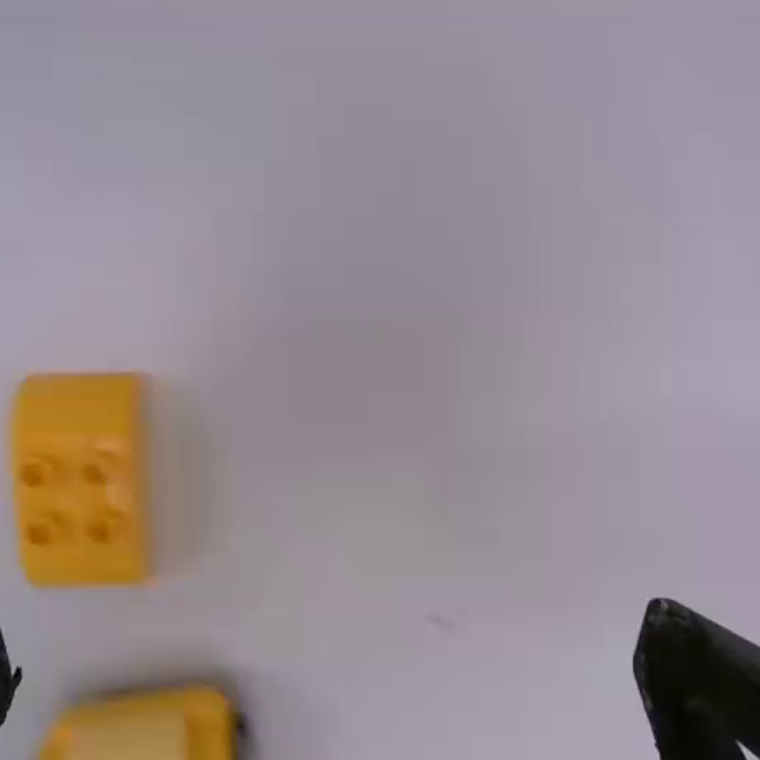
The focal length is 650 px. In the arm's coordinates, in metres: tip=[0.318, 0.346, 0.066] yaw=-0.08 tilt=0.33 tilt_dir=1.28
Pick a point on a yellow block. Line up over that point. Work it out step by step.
Yellow block: at (168, 741)
Where the gripper would land: (298, 475)
Offset right in the image ≈ -0.037 m
Offset up in the image ≈ -0.066 m
Image right, in the arm's axes = (cos(yaw), sin(yaw)) = (cos(-0.08), sin(-0.08)) = (0.997, -0.080)
Image up, in the arm's axes = (-sin(yaw), cos(yaw)) = (0.080, 0.997)
Move = offset right · image right + offset up · image up = -0.037 · (0.997, -0.080) + (-0.066) · (0.080, 0.997) = (-0.042, -0.063) m
Goal = tip + move = (0.318, 0.346) + (-0.042, -0.063) = (0.276, 0.283) m
Length of the move = √((-0.042)² + (-0.063)²) = 0.076 m
Lined up before the move (within 0.02 m)? 0.076 ≥ 0.02, so no
